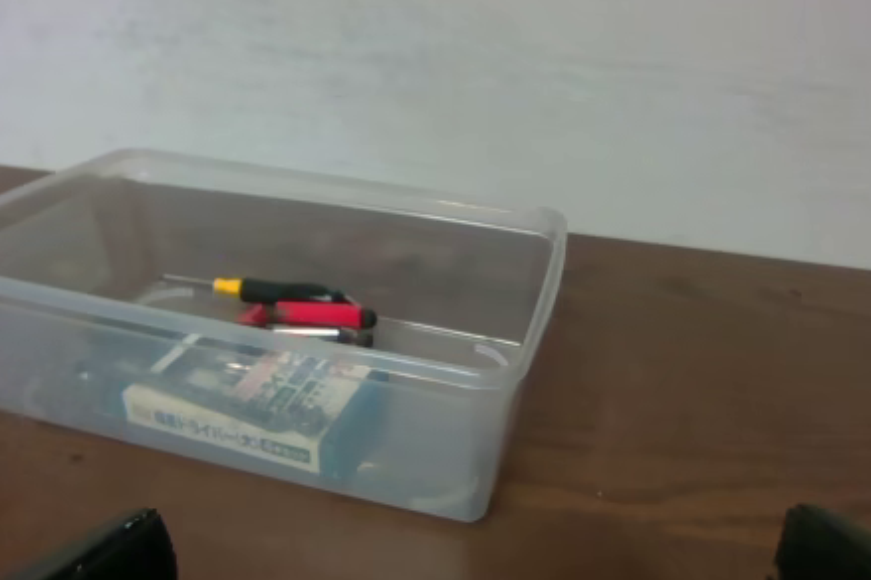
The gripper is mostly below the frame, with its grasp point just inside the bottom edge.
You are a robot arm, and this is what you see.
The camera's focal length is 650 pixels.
Which way is the screwdriver seen at (250, 289) from the fingertips, left or right, and how far?
1) 14.8 centimeters to the right 2) 14.8 centimeters to the left
2
Is the gripper more to the left than the container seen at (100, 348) is?
1) No 2) Yes
1
In the direction the gripper is pointing, how far off is the screwdriver seen at (250, 289)?
1) 72.2 centimeters 2) 34.1 centimeters 3) 7.6 centimeters 4) 16.1 centimeters
2
With 10 centimeters more along my pointing direction, would I still be short of the container?
1) No 2) Yes
2
